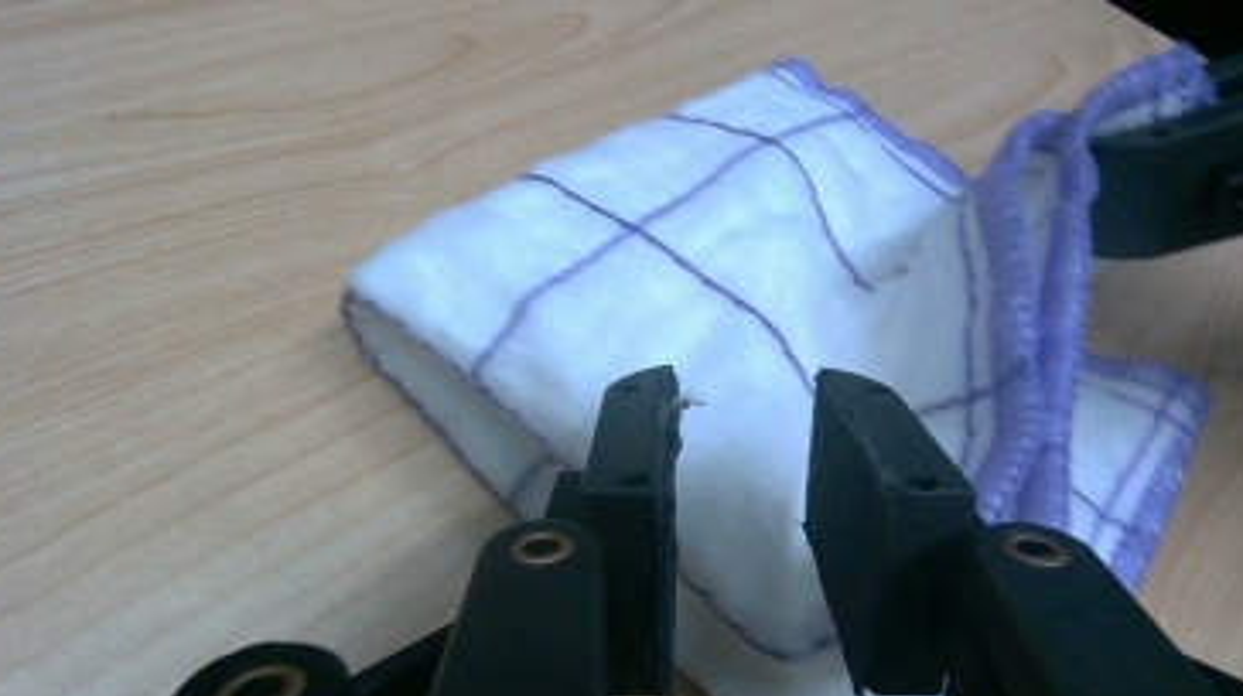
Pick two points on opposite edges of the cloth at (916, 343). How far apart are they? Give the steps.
Actual size ≈ 14.3 cm
Edges: (677, 114), (1145, 562)
Apparent size = √((1145 − 677)² + (562 − 114)²) = 648 px
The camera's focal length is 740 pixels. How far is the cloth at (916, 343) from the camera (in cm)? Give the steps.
Distance from the camera = focal length × actual size / apparent size = 740 × 14.3 / 648 = 16.3 cm
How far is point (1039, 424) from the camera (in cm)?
11.0
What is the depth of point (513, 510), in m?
0.136
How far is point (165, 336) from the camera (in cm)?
14.2
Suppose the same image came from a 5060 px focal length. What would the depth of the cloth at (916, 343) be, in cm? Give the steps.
Distance from the camera = focal length × actual size / apparent size = 5060 × 14.3 / 648 = 111.7 cm
